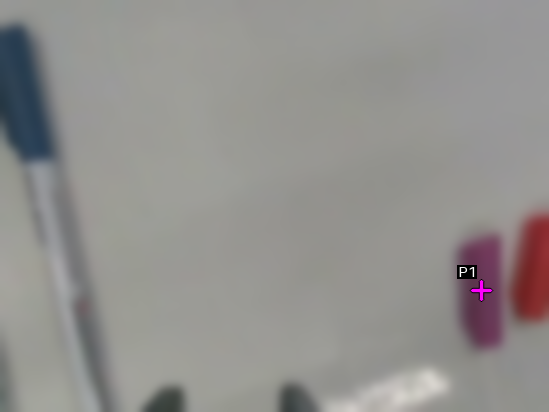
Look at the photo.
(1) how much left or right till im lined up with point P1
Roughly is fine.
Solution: right 9 cm
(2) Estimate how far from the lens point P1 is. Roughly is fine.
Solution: 23 cm
